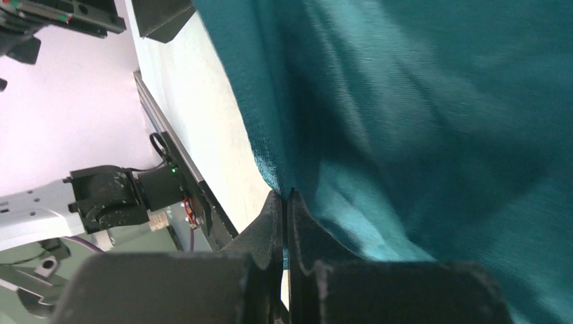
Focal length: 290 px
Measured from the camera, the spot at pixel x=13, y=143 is 57.4 cm away.
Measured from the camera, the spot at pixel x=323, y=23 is 11.8 cm away.
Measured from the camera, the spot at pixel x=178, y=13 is 19.4 cm away.
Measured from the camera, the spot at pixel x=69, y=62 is 54.8 cm away.
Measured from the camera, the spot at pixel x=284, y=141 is 14.8 cm away.
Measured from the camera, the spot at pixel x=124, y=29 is 20.9 cm away.
